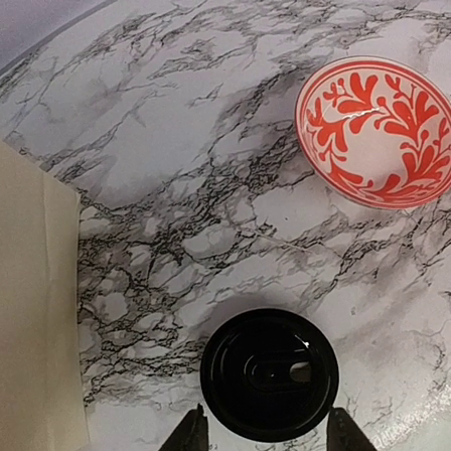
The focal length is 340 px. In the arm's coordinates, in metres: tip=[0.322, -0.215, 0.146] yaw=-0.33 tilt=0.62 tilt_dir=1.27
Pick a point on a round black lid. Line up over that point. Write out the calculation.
Round black lid: at (270, 366)
Where the gripper would land: (272, 363)
Gap right in the picture: about -0.001 m
Gap up in the picture: about -0.003 m
Picture right, in the arm's axes = (cos(yaw), sin(yaw)) = (cos(-0.33), sin(-0.33)) = (0.946, -0.324)
Picture up, in the arm's axes = (-sin(yaw), cos(yaw)) = (0.324, 0.946)
Move = gap right * picture right + gap up * picture up = -0.001 * (0.946, -0.324) + (-0.003) * (0.324, 0.946) = (-0.002, -0.003) m
New position = tip + move = (0.322, -0.215) + (-0.002, -0.003) = (0.320, -0.218) m
Distance to move = sqrt((-0.002)^2 + (-0.003)^2) = 0.004 m
Lined up already (within 0.02 m)? 0.004 < 0.02, so yes
